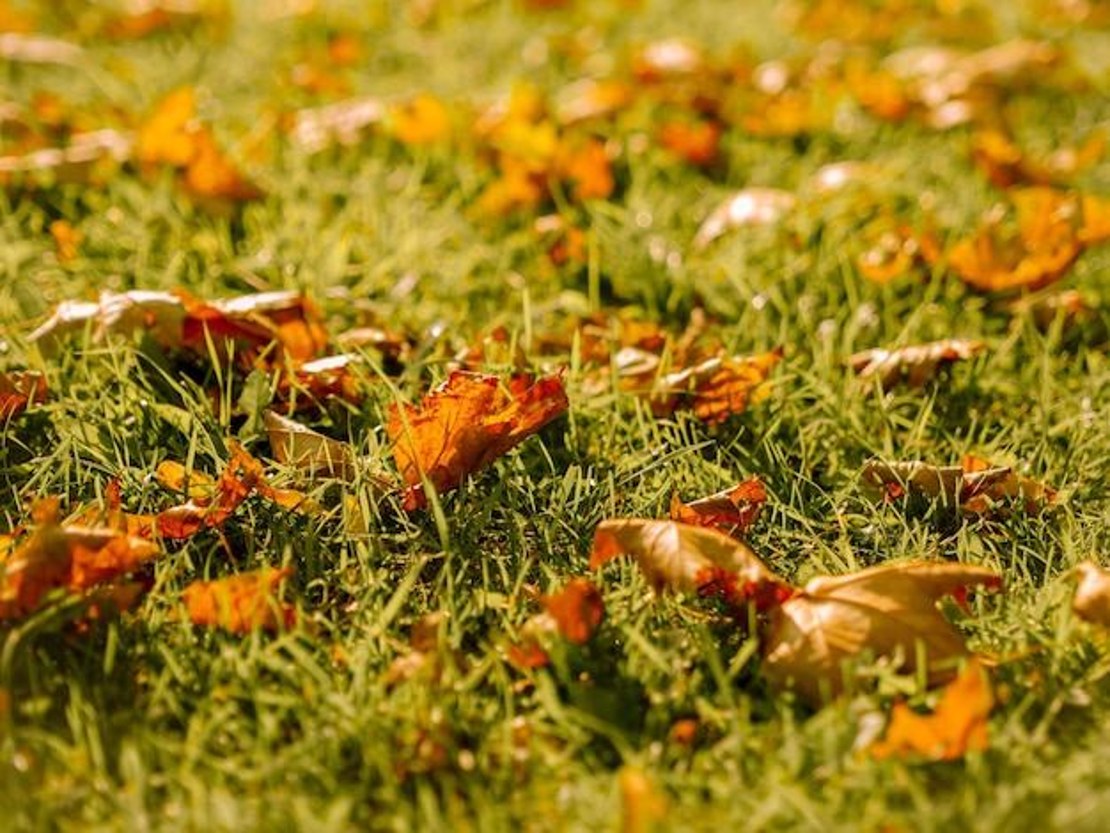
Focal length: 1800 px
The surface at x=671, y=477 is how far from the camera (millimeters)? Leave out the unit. 740
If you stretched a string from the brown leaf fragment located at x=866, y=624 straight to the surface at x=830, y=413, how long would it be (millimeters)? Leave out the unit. 187
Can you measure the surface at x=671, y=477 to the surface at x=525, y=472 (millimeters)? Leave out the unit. 60
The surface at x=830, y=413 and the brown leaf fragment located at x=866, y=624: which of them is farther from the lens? surface at x=830, y=413
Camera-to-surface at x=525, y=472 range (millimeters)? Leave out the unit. 739
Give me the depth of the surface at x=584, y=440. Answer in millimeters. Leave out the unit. 775
